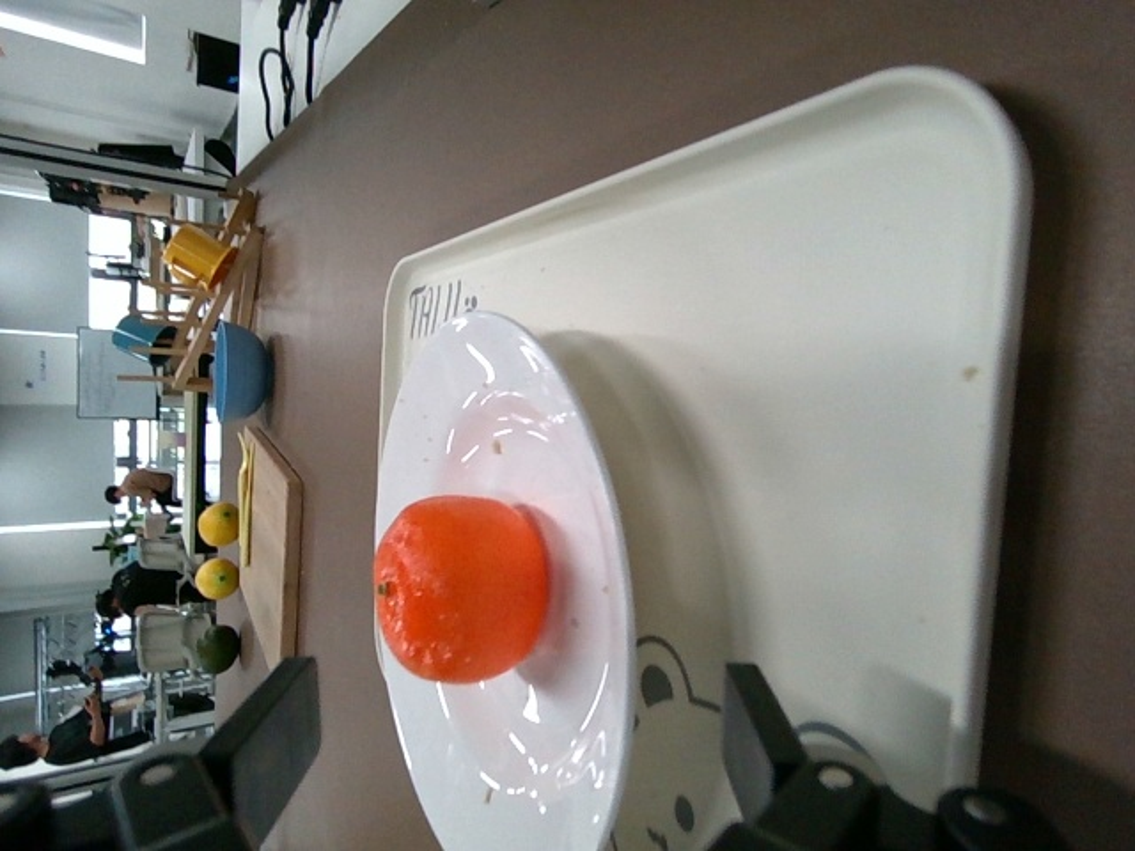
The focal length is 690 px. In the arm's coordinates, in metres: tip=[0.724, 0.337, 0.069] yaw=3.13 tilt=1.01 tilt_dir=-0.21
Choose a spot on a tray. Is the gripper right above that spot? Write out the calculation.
Tray: pixel (774, 309)
Spot straight below the gripper: (636, 655)
Gap right in the image ≈ 0.020 m
Gap up in the image ≈ 0.092 m
Image right, in the arm's axes = (cos(yaw), sin(yaw)) = (cos(3.13), sin(3.13)) = (-1.000, 0.012)
Image up, in the arm's axes = (-sin(yaw), cos(yaw)) = (-0.012, -1.000)
Move = gap right × image right + gap up × image up = 0.020 × (-1.000, 0.012) + 0.092 × (-0.012, -1.000) = (-0.021, -0.092) m
New position = tip + move = (0.724, 0.337) + (-0.021, -0.092) = (0.703, 0.245) m
Length of the move = √((-0.021)² + (-0.092)²) = 0.094 m
Lined up (within 0.02 m)? 0.094 ≥ 0.02, so no
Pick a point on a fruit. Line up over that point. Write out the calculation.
Fruit: pixel (458, 559)
Spot straight below the gripper: (636, 655)
Gap right in the image ≈ -0.087 m
Gap up in the image ≈ 0.017 m
Image right, in the arm's axes = (cos(yaw), sin(yaw)) = (cos(3.13), sin(3.13)) = (-1.000, 0.012)
Image up, in the arm's axes = (-sin(yaw), cos(yaw)) = (-0.012, -1.000)
Move = gap right × image right + gap up × image up = -0.087 × (-1.000, 0.012) + 0.017 × (-0.012, -1.000) = (0.087, -0.018) m
New position = tip + move = (0.724, 0.337) + (0.087, -0.018) = (0.811, 0.319) m
Length of the move = √(0.087² + (-0.018)²) = 0.089 m
Lined up already (within 0.02 m)? 0.089 ≥ 0.02, so no
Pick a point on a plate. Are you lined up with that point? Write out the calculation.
Plate: pixel (515, 754)
Spot straight below the gripper: (636, 655)
Gap right in the image ≈ -0.116 m
Gap up in the image ≈ -0.071 m
Image right, in the arm's axes = (cos(yaw), sin(yaw)) = (cos(3.13), sin(3.13)) = (-1.000, 0.012)
Image up, in the arm's axes = (-sin(yaw), cos(yaw)) = (-0.012, -1.000)
Move = gap right × image right + gap up × image up = -0.116 × (-1.000, 0.012) + (-0.071) × (-0.012, -1.000) = (0.117, 0.070) m
New position = tip + move = (0.724, 0.337) + (0.117, 0.070) = (0.841, 0.407) m
Length of the move = √(0.117² + 0.070²) = 0.136 m
Lined up (within 0.02 m)? 0.136 ≥ 0.02, so no
